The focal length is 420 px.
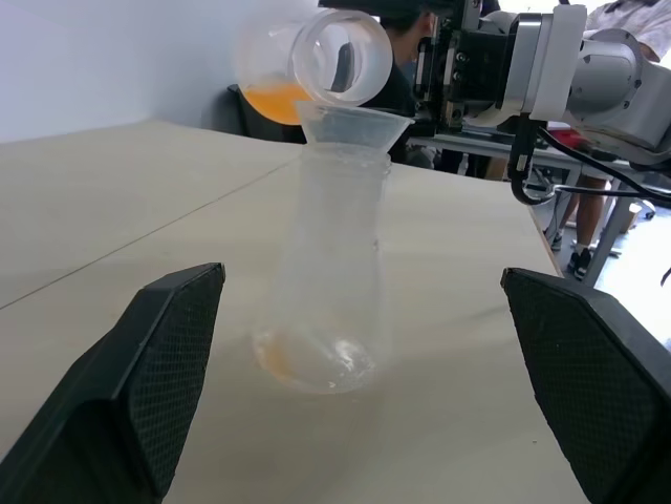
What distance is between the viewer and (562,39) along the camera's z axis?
0.212 metres

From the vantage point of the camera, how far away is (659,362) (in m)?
0.060

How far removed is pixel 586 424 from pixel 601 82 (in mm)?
241

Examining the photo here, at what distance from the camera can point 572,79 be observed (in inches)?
9.19

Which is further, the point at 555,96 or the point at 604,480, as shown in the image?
the point at 555,96

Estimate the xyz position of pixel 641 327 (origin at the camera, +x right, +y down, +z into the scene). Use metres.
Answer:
(0.049, 0.012, 0.066)

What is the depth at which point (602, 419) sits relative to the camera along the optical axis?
0.215 feet

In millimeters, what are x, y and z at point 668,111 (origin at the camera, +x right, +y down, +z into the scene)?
(205, -87, 251)

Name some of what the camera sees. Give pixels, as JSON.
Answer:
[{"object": "person", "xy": [591, 217]}, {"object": "bottle", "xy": [322, 282]}, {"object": "funnel", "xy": [352, 124]}]

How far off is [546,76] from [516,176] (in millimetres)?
66

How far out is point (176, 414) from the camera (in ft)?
0.235

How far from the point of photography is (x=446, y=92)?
0.773 feet

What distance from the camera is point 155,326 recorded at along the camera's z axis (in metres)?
0.066

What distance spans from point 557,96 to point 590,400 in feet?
0.675

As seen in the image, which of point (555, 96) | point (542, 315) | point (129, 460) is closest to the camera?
point (129, 460)

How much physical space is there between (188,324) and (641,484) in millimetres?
77

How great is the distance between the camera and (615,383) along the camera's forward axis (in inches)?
2.49
